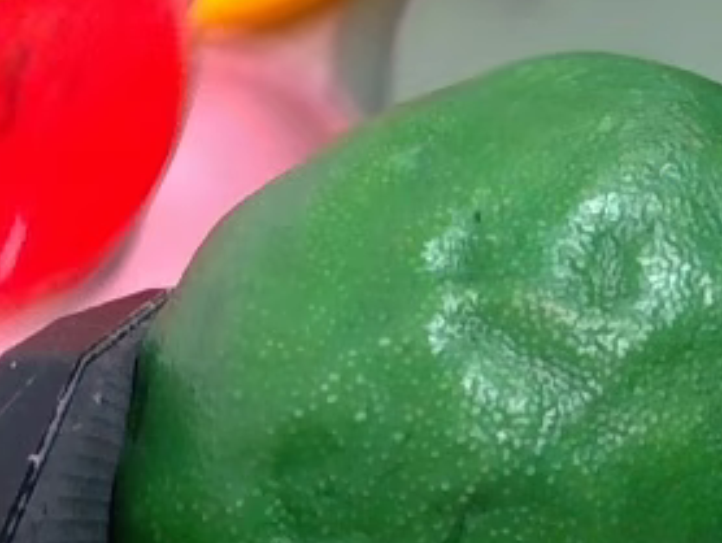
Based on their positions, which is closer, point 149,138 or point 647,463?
point 647,463

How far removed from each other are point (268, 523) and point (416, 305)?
19 millimetres

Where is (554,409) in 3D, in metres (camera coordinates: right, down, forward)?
(0.013, 0.009, 0.070)

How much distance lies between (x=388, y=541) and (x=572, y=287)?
2.2 centimetres

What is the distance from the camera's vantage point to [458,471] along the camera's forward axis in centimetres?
6.9

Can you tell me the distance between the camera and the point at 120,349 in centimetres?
8.4

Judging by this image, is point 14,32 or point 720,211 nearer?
point 720,211

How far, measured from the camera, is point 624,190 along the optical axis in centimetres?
7.6

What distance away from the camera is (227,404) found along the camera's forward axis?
0.076 metres

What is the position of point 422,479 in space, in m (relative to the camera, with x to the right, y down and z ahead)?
(0.004, 0.014, 0.070)

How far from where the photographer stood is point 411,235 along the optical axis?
75 millimetres

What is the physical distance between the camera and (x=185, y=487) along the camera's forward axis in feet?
0.250

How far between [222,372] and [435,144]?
0.024 metres

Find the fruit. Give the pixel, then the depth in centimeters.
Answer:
(494, 411), 7.0 centimeters

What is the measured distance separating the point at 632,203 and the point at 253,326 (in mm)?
30

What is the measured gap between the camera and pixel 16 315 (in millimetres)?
263

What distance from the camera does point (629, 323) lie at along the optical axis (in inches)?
2.84
